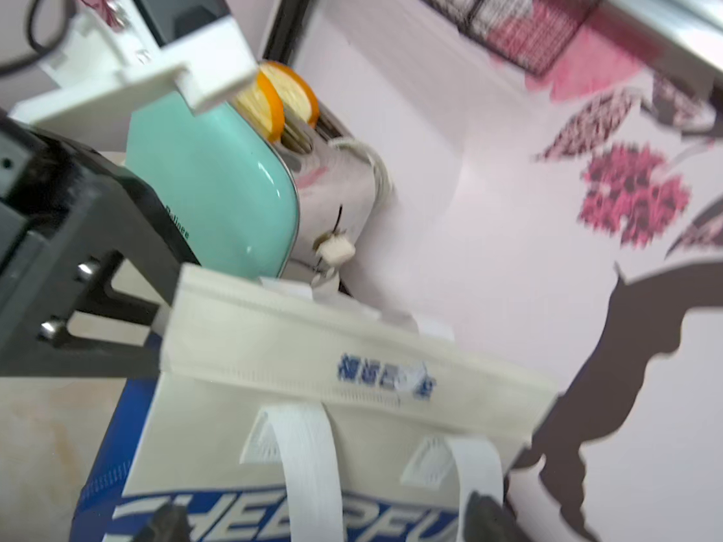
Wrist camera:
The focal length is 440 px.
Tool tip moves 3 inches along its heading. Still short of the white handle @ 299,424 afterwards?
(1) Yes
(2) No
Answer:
(2)
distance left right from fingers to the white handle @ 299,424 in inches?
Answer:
Left 0.4 inches
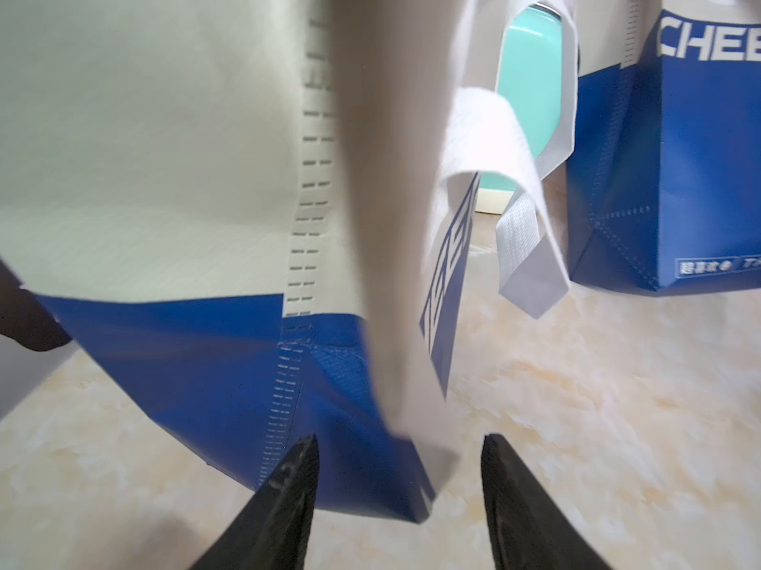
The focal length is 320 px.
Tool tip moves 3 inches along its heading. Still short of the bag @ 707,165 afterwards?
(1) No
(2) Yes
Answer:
(2)
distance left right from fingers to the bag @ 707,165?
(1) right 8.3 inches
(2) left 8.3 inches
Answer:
(1)
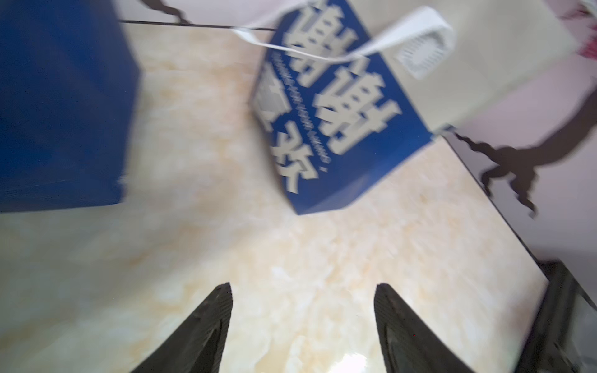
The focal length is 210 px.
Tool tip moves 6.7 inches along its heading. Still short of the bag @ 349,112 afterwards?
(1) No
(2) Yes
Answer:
(1)
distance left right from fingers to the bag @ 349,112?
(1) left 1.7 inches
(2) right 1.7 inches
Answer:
(2)
